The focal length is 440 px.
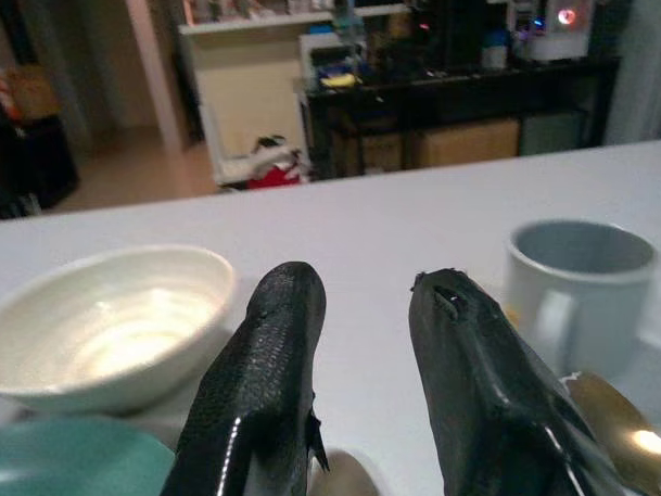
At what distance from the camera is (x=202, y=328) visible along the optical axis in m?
0.265

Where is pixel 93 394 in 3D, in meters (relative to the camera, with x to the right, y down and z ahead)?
(-0.127, 0.079, 0.236)

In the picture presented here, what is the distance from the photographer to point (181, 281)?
35.5 centimetres

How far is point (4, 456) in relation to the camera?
234 millimetres

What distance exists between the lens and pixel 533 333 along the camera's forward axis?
274mm

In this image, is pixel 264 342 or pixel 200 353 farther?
pixel 200 353

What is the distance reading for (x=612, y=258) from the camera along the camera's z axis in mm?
288

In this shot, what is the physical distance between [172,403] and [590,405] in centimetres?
25.0

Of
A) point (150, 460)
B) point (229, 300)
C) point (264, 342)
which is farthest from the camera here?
point (229, 300)

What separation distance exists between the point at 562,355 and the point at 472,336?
0.242 m

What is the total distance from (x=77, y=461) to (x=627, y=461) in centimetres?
28.4

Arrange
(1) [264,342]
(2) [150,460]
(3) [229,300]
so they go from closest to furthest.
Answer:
(1) [264,342] < (2) [150,460] < (3) [229,300]

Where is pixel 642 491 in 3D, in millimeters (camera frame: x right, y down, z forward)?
(150, 117, 211)

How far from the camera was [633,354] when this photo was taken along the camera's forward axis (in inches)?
11.80

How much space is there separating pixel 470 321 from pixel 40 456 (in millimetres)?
262

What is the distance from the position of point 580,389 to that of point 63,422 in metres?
0.293

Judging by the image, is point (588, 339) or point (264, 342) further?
point (588, 339)

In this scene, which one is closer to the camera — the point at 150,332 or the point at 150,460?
the point at 150,460

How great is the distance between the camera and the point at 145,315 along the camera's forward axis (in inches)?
13.71

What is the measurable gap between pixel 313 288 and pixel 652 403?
0.278 meters

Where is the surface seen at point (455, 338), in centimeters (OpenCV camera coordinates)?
(2.0, 1.5, 7.1)

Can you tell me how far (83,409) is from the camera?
0.246 m

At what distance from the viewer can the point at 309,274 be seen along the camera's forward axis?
0.091 metres
